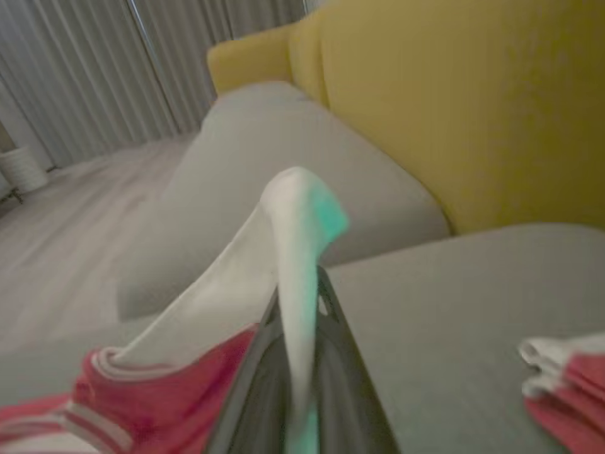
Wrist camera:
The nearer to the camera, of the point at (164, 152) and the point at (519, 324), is the point at (519, 324).
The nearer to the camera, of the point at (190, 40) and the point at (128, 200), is the point at (128, 200).
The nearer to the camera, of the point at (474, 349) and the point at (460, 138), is the point at (474, 349).
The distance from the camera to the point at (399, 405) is 192 millimetres.
